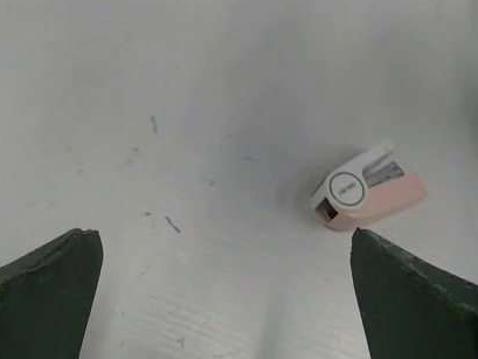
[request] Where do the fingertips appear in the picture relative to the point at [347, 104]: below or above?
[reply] below
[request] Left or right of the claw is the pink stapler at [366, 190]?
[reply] right
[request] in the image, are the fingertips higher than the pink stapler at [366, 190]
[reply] no
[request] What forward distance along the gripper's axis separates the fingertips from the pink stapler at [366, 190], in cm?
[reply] about 8.3 cm
